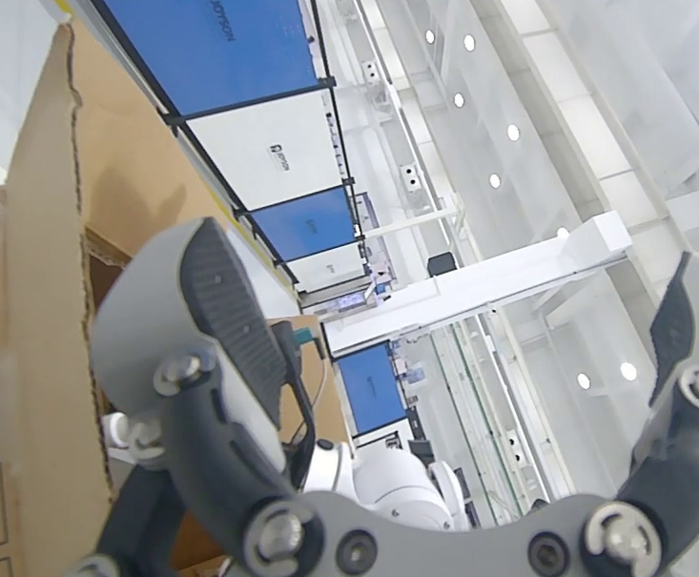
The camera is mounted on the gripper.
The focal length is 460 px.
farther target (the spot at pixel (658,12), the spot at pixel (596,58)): The spot at pixel (596,58).
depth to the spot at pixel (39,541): 203 mm.
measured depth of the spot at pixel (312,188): 4290 mm.
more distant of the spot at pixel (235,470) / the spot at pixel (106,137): The spot at pixel (106,137).
